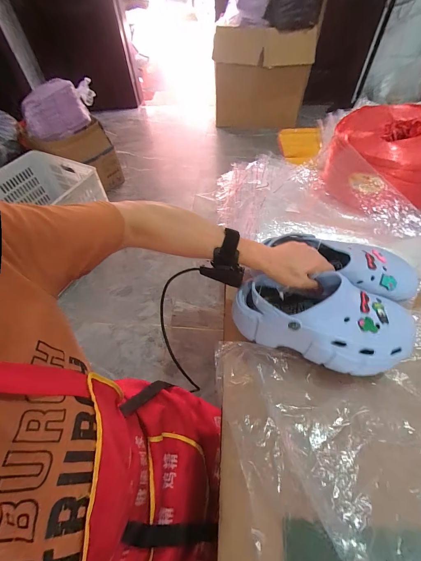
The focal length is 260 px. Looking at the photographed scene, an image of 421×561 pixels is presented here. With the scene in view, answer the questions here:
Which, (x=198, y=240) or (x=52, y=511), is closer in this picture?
(x=52, y=511)

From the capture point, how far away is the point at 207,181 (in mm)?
2055

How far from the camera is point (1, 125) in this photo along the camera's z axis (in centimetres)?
156.8

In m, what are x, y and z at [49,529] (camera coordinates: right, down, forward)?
(-0.110, 0.170, 0.178)

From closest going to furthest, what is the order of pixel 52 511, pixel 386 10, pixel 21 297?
pixel 52 511 < pixel 21 297 < pixel 386 10

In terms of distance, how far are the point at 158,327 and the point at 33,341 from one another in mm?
1068

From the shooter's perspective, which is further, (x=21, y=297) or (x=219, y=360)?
(x=219, y=360)

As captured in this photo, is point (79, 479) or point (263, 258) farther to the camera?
point (263, 258)

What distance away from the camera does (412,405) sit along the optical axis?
14.33 inches

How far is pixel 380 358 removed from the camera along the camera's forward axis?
0.357 m

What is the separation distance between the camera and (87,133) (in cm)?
162.0

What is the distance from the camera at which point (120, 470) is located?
30.2cm

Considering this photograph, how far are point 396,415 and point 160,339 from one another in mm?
1010

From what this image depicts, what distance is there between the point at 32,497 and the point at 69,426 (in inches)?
1.77

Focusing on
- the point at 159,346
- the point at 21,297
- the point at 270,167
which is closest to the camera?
the point at 21,297

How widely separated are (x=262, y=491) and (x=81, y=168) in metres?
1.537

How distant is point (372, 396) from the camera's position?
0.367 meters

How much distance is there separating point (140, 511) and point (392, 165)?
752 millimetres

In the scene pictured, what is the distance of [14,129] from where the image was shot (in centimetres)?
161.3

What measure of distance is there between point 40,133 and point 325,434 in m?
1.931

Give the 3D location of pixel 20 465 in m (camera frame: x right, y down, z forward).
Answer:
(-0.133, 0.130, 0.182)

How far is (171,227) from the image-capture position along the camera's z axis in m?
0.359

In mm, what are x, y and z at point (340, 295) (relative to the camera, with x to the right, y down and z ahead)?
(178, 20, 356)
